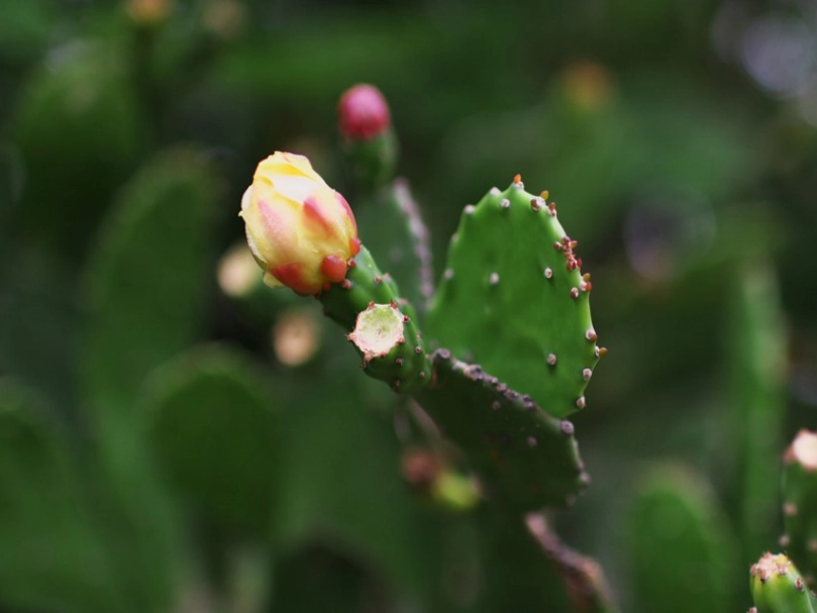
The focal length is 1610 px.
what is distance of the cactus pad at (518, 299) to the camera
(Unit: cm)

Around 56.7 cm.

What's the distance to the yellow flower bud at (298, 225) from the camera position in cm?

Around 51.7 cm.

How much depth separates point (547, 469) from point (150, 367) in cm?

Around 27.1 cm.

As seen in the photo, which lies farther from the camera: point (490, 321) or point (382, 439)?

Point (382, 439).

